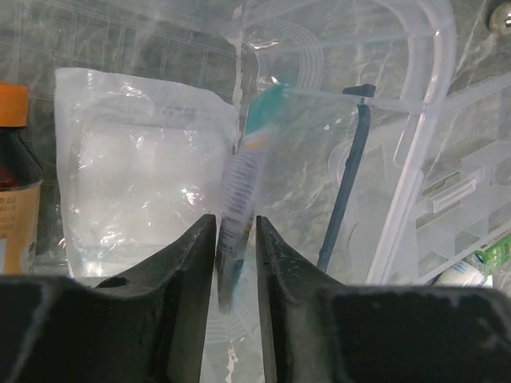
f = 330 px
Prompt: What depth would a depth sensor at the camera report for the orange cap (cm)? Leave out the unit.
Response: 12.7

Prompt: How far does the arm still need to advance before the fingertips are even with the green label (cm)? Leave out the unit.
Response: 8.5

Prompt: In which lateral direction, left or right, does the green label sit relative to the gripper?
Response: right

Prompt: What's the sideways correction so the jaws line up with the orange cap (cm)? Leave out the unit. Positive means right.
Response: -9.7

